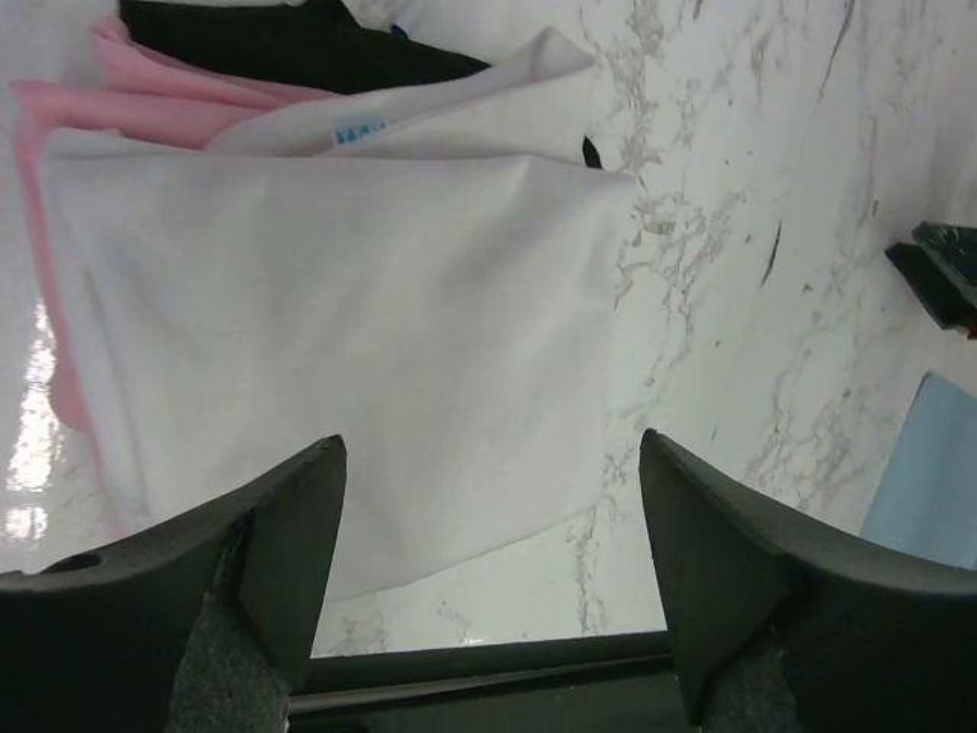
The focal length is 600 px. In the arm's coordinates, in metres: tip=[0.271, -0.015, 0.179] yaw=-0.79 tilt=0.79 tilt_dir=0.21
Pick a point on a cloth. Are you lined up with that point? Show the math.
Cloth: at (377, 297)
Spot straight below the gripper: (373, 365)
Offset right in the image ~ 0.003 m
Offset up in the image ~ 0.027 m
Image right, in the arm's axes = (cos(yaw), sin(yaw)) = (cos(-0.79), sin(-0.79)) = (0.704, -0.710)
Image up, in the arm's axes = (-sin(yaw), cos(yaw)) = (0.710, 0.704)
Move = offset right * image right + offset up * image up = 0.003 * (0.704, -0.710) + 0.027 * (0.710, 0.704) = (0.021, 0.017) m
Goal = tip + move = (0.271, -0.015) + (0.021, 0.017) = (0.292, 0.002) m
Length of the move = sqrt(0.021**2 + 0.017**2) = 0.027 m
Lined up (within 0.02 m)? 0.027 >= 0.02, so no
